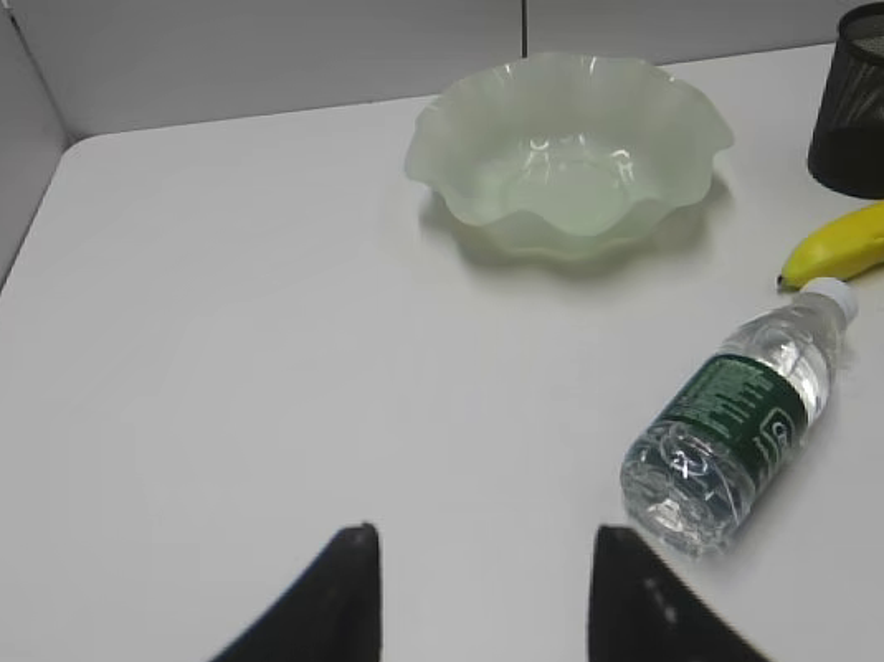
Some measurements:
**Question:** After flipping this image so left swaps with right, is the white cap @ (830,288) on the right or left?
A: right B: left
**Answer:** B: left

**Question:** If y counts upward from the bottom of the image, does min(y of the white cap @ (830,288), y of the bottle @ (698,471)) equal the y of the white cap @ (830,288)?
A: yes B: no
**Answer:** B: no

